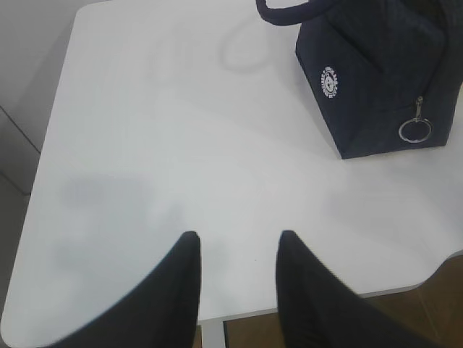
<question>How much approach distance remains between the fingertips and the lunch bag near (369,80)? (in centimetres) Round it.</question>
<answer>Around 22 cm.</answer>
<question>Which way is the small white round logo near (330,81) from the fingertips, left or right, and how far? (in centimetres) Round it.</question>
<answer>Right by 10 cm.</answer>
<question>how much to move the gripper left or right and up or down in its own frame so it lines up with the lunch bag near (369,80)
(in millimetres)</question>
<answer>Right by 116 mm; up by 30 mm.</answer>
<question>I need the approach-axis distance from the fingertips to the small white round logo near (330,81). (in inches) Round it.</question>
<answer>Around 11 in.</answer>
